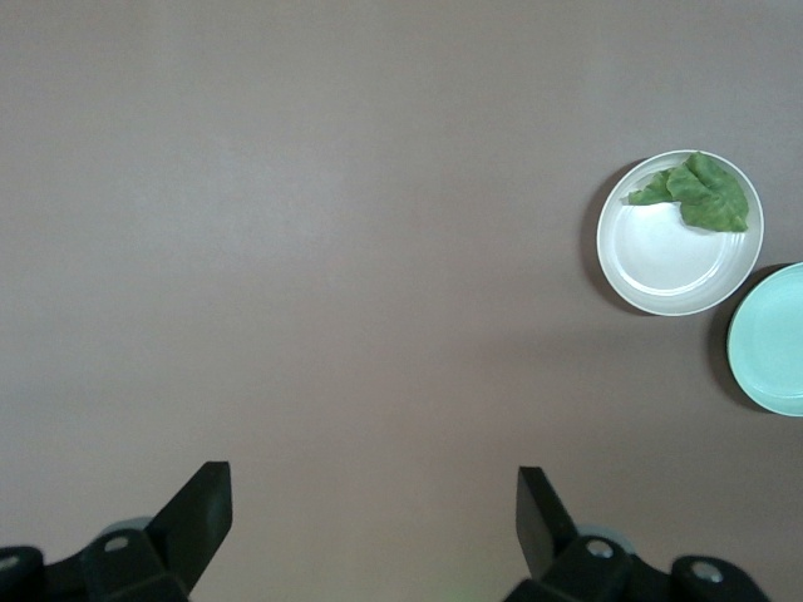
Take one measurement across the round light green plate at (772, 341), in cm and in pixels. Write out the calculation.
Real size ≈ 16.5 cm
Opposite edges: (764, 279), (764, 408)
Size in pixels = 408 - 279 = 129 px
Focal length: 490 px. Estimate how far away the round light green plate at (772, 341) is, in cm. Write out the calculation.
Distance = focal length × real size / size in pixels = 490 × 16.5 / 129 = 62.7 cm
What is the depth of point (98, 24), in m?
0.58
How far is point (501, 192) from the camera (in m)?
0.60
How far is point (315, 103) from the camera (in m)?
0.59
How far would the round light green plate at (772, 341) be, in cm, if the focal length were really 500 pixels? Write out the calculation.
Distance = focal length × real size / size in pixels = 500 × 16.5 / 129 = 64.0 cm
